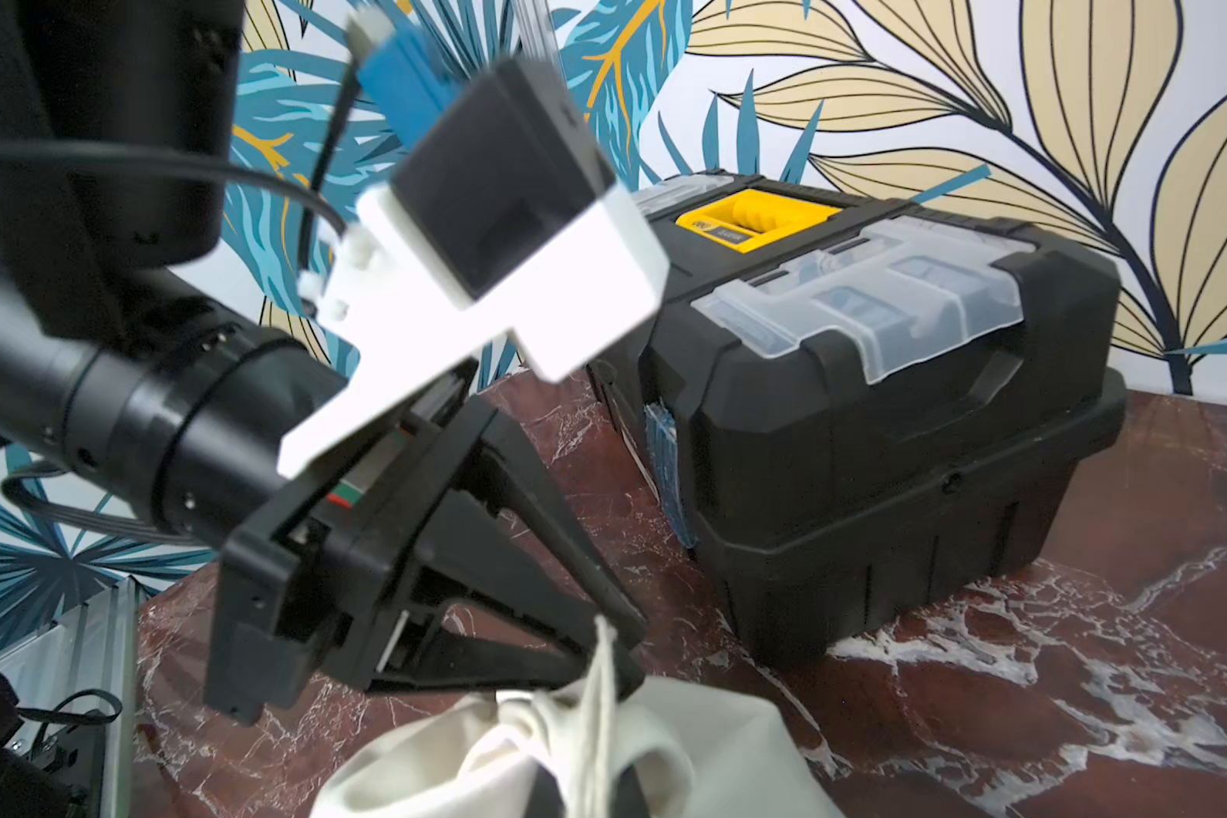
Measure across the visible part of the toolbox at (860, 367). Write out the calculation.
True size ≈ 24.9 cm
Edges: (813, 659), (887, 200)
Size in pixels = √((887 - 813)² + (659 - 200)²) = 465 px
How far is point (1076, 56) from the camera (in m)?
0.356
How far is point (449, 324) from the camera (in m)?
0.098
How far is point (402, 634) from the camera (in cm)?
14.3
